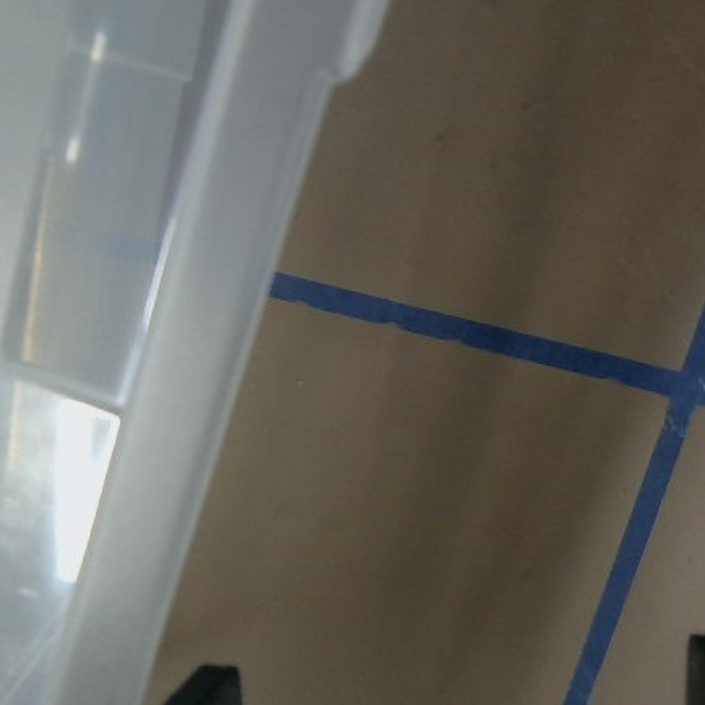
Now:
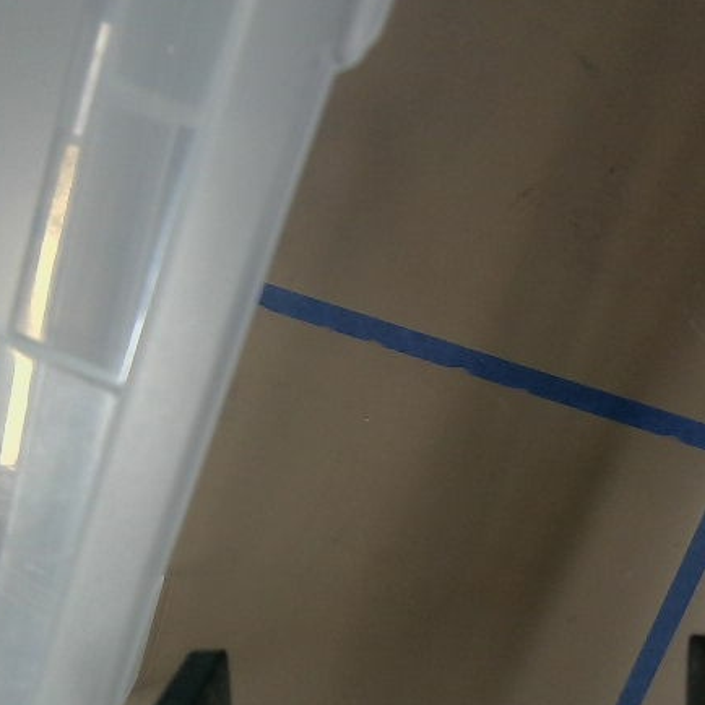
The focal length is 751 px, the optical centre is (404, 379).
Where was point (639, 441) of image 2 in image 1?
[578, 385]
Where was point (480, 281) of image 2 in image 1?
[402, 232]
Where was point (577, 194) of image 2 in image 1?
[492, 134]
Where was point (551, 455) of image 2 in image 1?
[490, 407]
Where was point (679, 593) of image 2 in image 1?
[634, 540]
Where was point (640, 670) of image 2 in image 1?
[601, 621]
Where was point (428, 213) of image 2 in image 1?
[342, 166]
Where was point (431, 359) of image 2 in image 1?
[360, 317]
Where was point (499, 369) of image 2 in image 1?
[430, 322]
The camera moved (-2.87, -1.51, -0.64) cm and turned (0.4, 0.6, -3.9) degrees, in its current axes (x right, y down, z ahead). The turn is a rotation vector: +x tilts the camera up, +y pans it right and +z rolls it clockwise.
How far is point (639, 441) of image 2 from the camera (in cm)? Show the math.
In image 1: (578, 385)
Lens distortion: small
Without the rotation = (578, 385) rotated by (-0.4, -0.6, 3.9) degrees = (569, 402)
Shift in x = 569 - 639 = -70 px
Pixels from centre = 569 - 404 = 165 px
Depth = (focal length * move right - pixels from centre * move ahead) / shift = (751 * (-2.87) - 165 * (-0.64)) / (-70) = (-2155.37 - (-105.6)) / (-70) = -2049.77 / (-70) = 29.3 cm
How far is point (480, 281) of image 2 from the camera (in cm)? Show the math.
In image 1: (402, 232)
Lens distortion: small
Without the rotation = (402, 232) rotated by (-0.4, -0.6, 3.9) degrees = (404, 237)
Shift in x = 404 - 480 = -76 px
Pixels from centre = 404 - 404 = 0 px
Depth = (focal length * move right - pixels from centre * move ahead) / shift = (751 * (-2.87) - 0 * (-0.64)) / (-76) = (-2155.37 - 0) / (-76) = -2155.37 / (-76) = 28.4 cm
